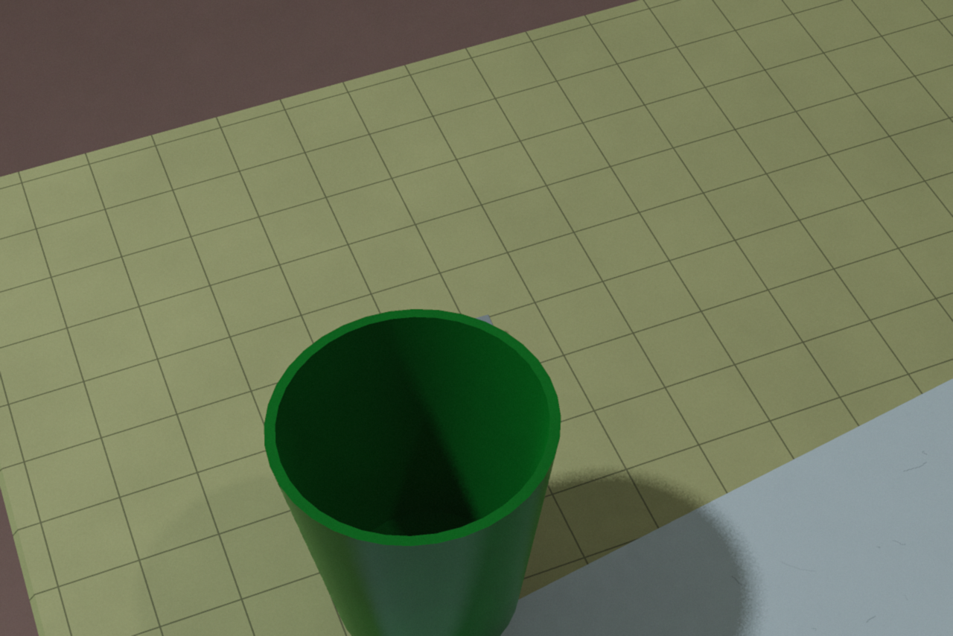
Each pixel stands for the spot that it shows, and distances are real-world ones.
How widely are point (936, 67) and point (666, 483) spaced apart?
0.23m

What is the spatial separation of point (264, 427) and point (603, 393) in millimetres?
148

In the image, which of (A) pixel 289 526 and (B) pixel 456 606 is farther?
(A) pixel 289 526

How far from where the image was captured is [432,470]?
541mm

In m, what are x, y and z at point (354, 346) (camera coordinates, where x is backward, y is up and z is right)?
(-0.503, -0.008, -0.034)

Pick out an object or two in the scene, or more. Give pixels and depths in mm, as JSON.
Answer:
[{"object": "cup", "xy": [416, 466], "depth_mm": 540}]

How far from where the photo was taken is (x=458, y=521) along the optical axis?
21.66 inches

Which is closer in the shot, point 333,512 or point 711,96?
point 333,512

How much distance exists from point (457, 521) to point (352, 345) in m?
0.08

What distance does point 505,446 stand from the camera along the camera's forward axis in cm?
51.8

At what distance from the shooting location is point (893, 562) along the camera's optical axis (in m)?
0.54

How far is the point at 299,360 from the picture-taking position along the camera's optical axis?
0.49 metres

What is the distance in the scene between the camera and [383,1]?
1.89 metres

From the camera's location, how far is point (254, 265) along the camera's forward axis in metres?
0.63

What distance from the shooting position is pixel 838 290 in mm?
615

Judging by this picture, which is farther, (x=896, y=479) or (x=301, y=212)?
(x=301, y=212)

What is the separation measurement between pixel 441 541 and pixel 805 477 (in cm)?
15.7

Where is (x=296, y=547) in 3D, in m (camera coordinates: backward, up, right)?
(-0.552, -0.071, -0.055)
